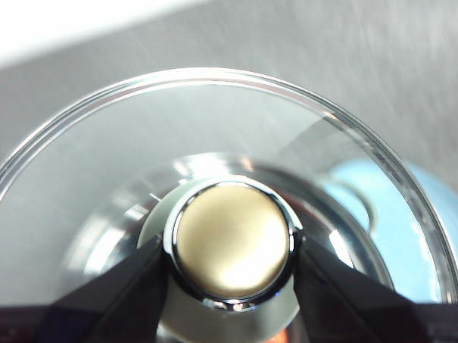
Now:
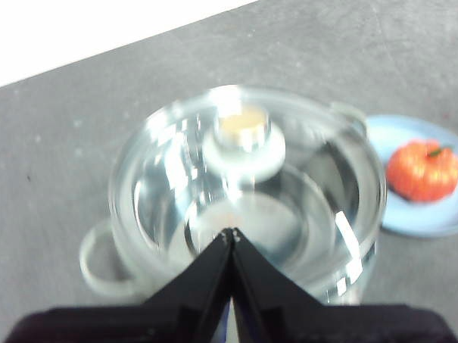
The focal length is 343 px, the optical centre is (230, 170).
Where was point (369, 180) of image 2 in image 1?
hidden
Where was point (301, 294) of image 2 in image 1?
on the gripper
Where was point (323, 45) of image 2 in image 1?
[304, 54]
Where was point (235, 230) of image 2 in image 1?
on the gripper
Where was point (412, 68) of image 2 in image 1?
[398, 88]
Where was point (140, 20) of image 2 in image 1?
[90, 14]
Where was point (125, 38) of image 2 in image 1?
[72, 36]
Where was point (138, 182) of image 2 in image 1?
hidden
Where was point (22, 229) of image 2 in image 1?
out of view
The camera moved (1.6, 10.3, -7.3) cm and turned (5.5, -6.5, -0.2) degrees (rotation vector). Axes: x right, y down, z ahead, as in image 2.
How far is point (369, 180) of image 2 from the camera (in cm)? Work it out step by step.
In image 1: hidden, so can't triangulate
Estimated depth ≈ 30.0 cm
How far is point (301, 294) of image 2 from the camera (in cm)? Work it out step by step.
In image 1: it moves with the camera, so can't triangulate
Estimated depth ≈ 8.3 cm
